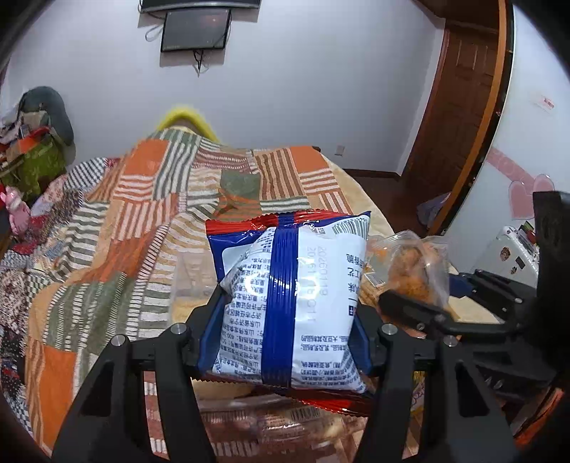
Give me the depth of the point at (382,165). Measure in cm. Return JSON. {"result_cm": 207.8}
State how much farther from the camera the point at (208,74) is than the point at (281,353). Measure in cm. Return JSON. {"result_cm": 99.0}
depth of the point at (197,73)
Measure in cm. Return JSON. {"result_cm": 103.0}
Is the point at (383,168) nearer the camera than the point at (429,330), or is it the reverse? Return JSON. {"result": "point at (429,330)"}
How far does the camera sit from the point at (231,342)? Measure in cm. Return JSON. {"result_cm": 7.5}
